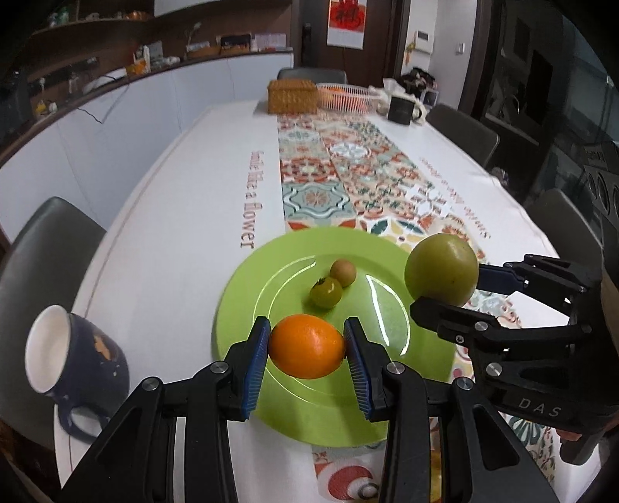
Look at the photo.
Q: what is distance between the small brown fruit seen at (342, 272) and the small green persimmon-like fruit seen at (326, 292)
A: 3.0 centimeters
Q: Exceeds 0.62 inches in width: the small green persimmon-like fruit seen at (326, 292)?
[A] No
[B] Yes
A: [B]
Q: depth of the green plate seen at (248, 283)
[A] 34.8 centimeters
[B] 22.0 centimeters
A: [B]
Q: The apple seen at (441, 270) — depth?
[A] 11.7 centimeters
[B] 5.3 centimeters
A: [A]
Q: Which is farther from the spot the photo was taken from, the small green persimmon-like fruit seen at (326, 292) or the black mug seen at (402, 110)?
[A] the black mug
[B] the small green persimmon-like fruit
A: [A]
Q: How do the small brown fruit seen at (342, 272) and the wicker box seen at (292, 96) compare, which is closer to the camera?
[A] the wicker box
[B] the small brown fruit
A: [B]
